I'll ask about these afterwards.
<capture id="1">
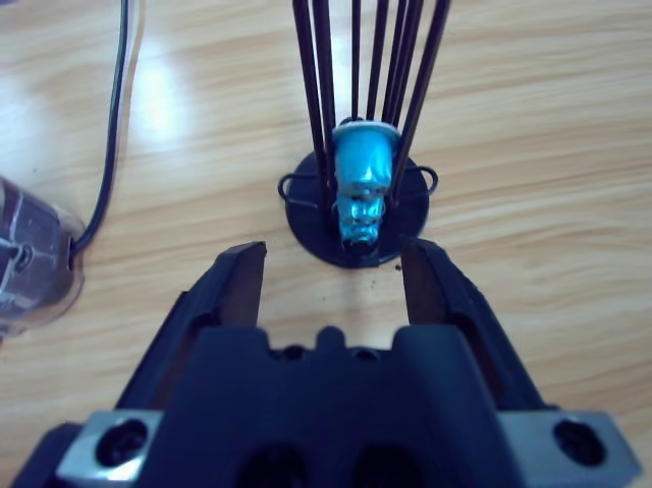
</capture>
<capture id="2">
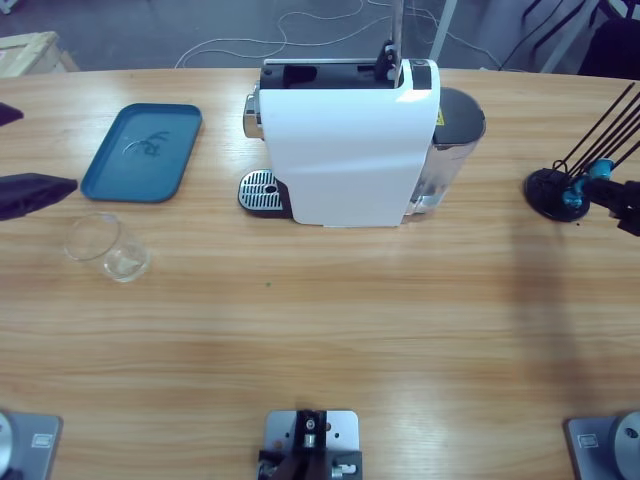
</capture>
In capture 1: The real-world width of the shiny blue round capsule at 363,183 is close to 1.0 in.
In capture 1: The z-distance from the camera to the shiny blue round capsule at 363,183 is 5.3 in.
